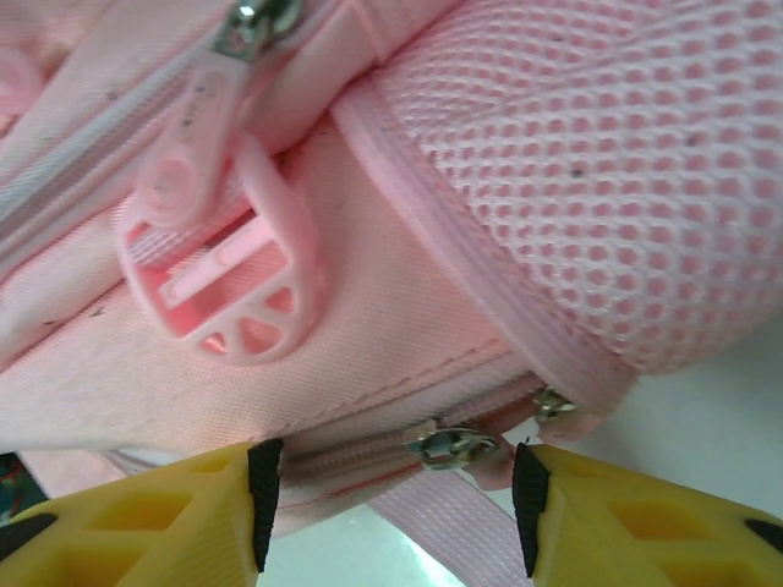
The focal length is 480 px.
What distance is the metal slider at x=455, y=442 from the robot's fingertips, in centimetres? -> Estimated at 1.3 centimetres.
